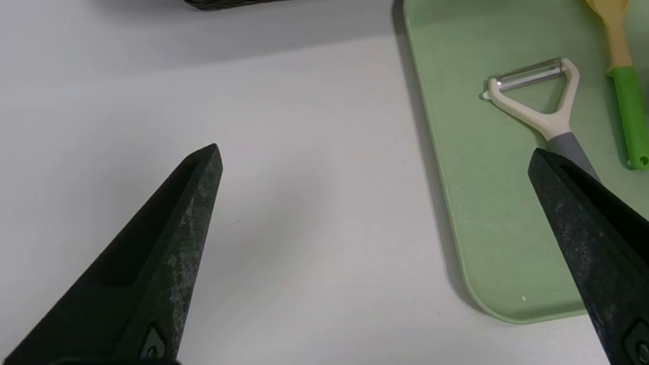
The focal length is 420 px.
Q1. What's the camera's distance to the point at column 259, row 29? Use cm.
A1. It's about 33.5 cm away.

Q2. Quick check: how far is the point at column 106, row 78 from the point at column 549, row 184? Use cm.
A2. Estimated: 33.5 cm.

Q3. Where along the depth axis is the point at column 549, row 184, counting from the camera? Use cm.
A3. Maybe 11.1 cm.

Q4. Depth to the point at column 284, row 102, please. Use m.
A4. Somewhere near 0.317 m.

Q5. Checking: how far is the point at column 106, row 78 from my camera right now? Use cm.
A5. I'd estimate 33.5 cm.

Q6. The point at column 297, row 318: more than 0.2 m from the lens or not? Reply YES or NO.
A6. YES

